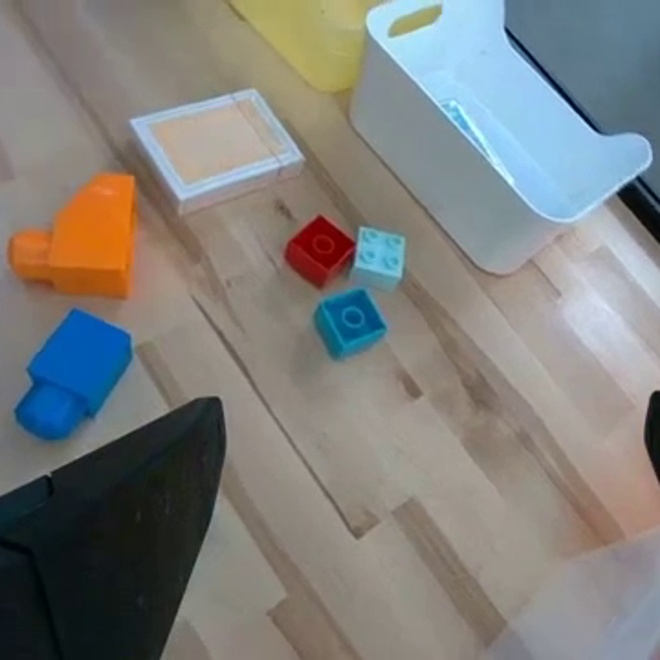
From the fingertips, the distance to the orange brick at x=74, y=257 comes to 27.1cm.
From the fingertips, the distance to the small teal brick at x=351, y=323 comes to 25.9cm.
